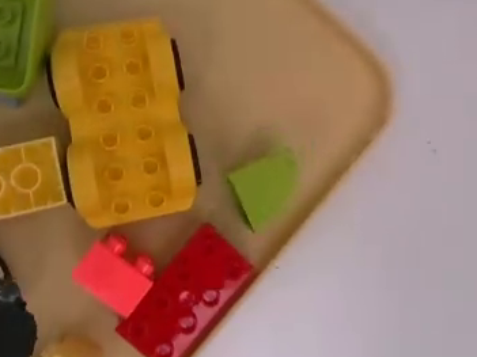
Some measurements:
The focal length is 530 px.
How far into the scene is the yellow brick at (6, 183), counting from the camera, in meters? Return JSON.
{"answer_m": 0.242}
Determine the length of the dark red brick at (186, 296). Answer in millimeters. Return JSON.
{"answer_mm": 64}
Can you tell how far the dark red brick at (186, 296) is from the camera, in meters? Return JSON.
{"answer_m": 0.253}
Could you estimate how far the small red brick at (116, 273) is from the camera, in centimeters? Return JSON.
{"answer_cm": 23.7}
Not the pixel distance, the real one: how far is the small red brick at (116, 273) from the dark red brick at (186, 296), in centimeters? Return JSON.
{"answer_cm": 3.6}
